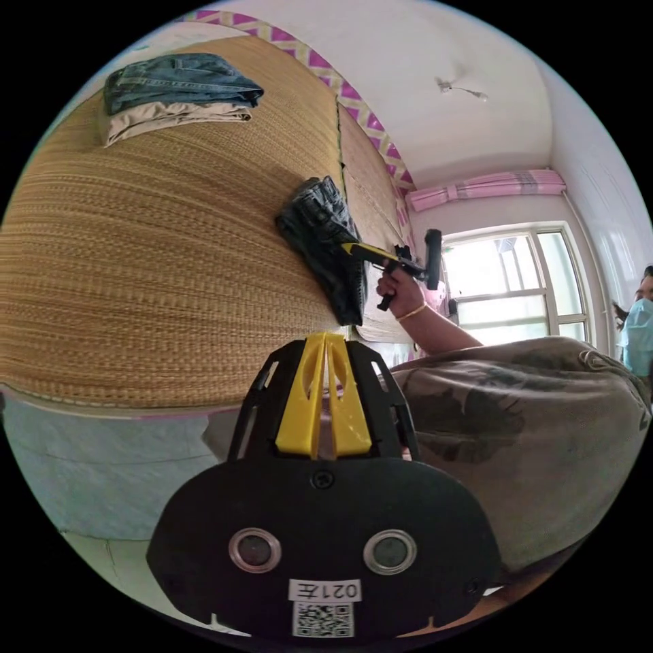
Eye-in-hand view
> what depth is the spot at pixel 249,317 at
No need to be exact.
0.38 m.
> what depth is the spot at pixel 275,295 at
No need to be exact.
0.44 m.
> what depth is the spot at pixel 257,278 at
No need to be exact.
0.40 m.
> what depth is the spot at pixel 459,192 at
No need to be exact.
1.85 m.
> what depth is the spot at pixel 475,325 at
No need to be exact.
2.09 m.
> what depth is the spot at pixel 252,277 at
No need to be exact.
0.39 m.
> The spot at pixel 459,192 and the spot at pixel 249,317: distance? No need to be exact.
3.06 m.
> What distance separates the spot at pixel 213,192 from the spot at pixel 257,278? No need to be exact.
0.23 m.
